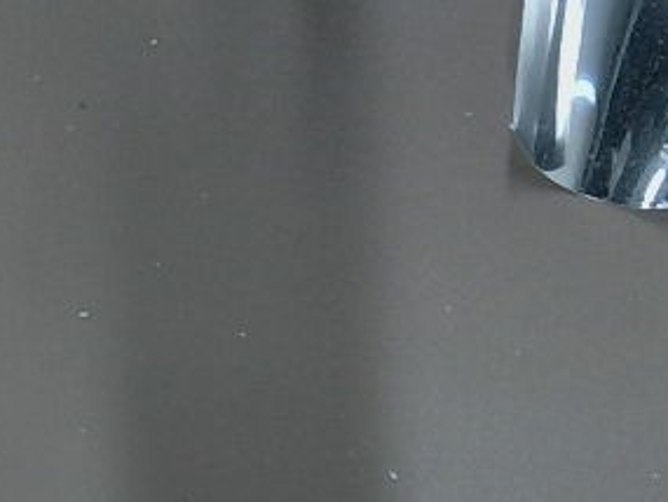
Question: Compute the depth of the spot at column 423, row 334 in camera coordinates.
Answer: 35.2 cm

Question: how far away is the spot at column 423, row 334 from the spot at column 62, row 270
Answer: 12.3 cm

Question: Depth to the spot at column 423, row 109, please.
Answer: 34.9 cm

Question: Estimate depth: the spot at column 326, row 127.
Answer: 35.3 cm

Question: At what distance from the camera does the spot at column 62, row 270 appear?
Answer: 36.5 cm

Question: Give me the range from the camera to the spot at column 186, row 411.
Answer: 36.2 cm

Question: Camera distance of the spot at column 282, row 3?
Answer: 35.3 cm

